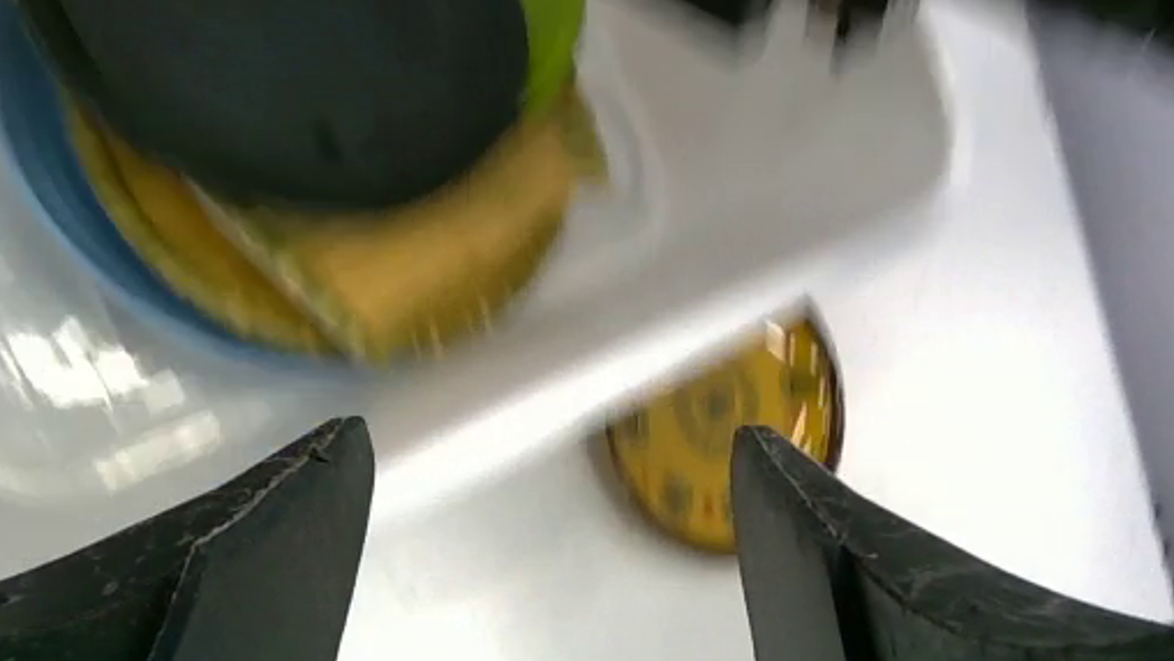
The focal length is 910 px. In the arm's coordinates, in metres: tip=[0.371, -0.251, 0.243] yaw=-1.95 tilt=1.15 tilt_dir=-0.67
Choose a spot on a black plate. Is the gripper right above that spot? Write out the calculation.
Black plate: pixel (290, 38)
Going straight down, the gripper lands at: (425, 456)
Gap right in the picture ≈ -0.020 m
Gap up in the picture ≈ 0.116 m
Picture right, in the arm's axes = (cos(yaw), sin(yaw)) = (cos(-1.95), sin(-1.95)) = (-0.370, -0.929)
Picture up, in the arm's axes = (-sin(yaw), cos(yaw)) = (0.929, -0.370)
Move = gap right × picture right + gap up × picture up = -0.020 × (-0.370, -0.929) + 0.116 × (0.929, -0.370) = (0.115, -0.024) m
Goal = tip + move = (0.371, -0.251) + (0.115, -0.024) = (0.486, -0.275) m
Length of the move = √(0.115² + (-0.024)²) = 0.117 m
Lined up (within 0.02 m)? 0.117 ≥ 0.02, so no
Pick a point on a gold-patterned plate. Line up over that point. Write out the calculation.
Gold-patterned plate: pixel (671, 447)
Going straight down, the gripper lands at: (425, 456)
Gap right in the picture ≈ 0.190 m
Gap up in the picture ≈ 0.018 m
Picture right, in the arm's axes = (cos(yaw), sin(yaw)) = (cos(-1.95), sin(-1.95)) = (-0.370, -0.929)
Picture up, in the arm's axes = (-sin(yaw), cos(yaw)) = (0.929, -0.370)
Move = gap right × picture right + gap up × picture up = 0.190 × (-0.370, -0.929) + 0.018 × (0.929, -0.370) = (-0.054, -0.183) m
Goal = tip + move = (0.371, -0.251) + (-0.054, -0.183) = (0.317, -0.434) m
Length of the move = √((-0.054)² + (-0.183)²) = 0.191 m
Lined up to begin with (within 0.02 m)? 0.191 ≥ 0.02, so no
